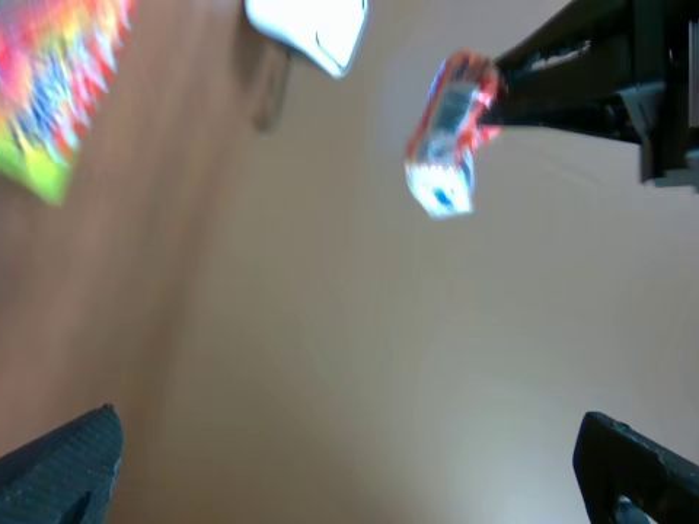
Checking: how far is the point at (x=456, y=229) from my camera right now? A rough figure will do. ~0.60 m.
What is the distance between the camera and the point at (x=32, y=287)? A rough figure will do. ~0.26 m.
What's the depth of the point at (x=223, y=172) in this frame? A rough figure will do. ~0.52 m.
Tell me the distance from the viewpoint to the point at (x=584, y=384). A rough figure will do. ~0.62 m.
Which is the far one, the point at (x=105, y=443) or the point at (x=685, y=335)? The point at (x=685, y=335).
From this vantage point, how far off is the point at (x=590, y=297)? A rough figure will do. ~0.61 m.
